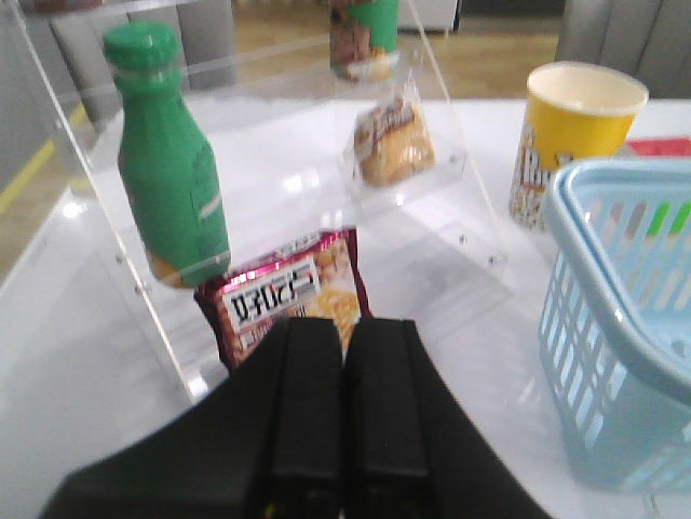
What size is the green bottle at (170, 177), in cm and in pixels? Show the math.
True size: about 18.8 cm
Opposite edges: (123, 25), (202, 280)
Size in the image = sqrt((202 - 123)^2 + (280 - 25)^2) = 267 px
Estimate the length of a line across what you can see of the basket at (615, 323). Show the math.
True size: about 24.9 cm
Opposite edges: (614, 159), (614, 488)
Size in the image = 488 - 159 = 329 px
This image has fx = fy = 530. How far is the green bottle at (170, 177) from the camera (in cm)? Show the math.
Distance from the camera = focal length * true size / size in the image = 530 * 18.8 / 267 = 37.3 cm
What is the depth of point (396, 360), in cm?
9.8
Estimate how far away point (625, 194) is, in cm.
43.4
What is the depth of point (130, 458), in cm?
6.7
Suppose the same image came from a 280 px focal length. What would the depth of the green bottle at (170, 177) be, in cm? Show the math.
Distance from the camera = focal length * true size / size in the image = 280 * 18.8 / 267 = 19.7 cm
